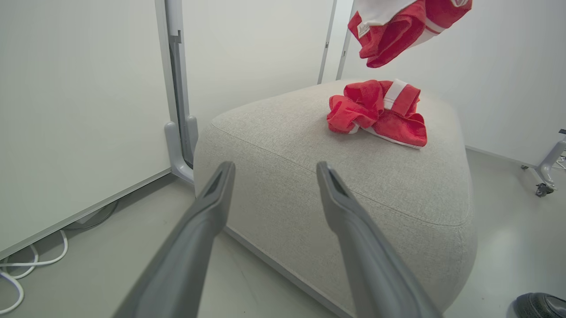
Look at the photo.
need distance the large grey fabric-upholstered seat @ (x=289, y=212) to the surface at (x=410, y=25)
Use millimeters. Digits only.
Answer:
323
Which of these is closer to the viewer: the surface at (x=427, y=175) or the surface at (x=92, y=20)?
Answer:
surface at (x=427, y=175)
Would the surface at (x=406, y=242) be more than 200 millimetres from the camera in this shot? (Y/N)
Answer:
Y
